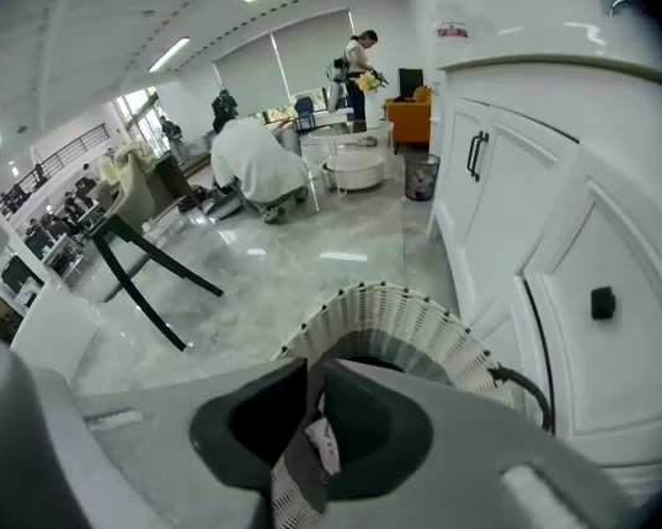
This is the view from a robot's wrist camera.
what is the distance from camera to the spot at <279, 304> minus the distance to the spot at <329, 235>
About -28.9cm.
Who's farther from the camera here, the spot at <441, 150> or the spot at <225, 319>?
That's the spot at <441, 150>.
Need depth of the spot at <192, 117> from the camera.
Looks like 380.1cm.
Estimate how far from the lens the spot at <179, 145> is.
I'd say 413.1cm.
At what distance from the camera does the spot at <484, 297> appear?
Roughly 39.1cm from the viewpoint.
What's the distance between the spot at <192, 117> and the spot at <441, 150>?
Around 657.3cm, point to point.
